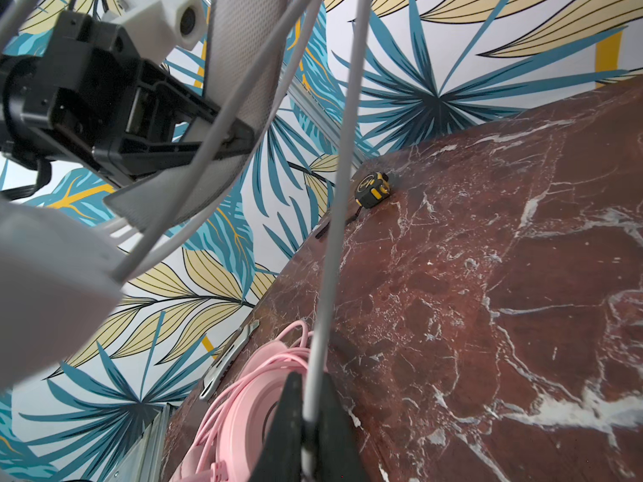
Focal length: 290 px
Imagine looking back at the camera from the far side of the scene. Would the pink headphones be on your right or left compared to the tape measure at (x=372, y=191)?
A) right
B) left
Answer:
A) right
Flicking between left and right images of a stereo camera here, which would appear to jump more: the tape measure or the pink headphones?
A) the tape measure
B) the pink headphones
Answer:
B) the pink headphones
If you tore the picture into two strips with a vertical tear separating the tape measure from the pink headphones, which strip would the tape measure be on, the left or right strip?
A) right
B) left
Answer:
A) right
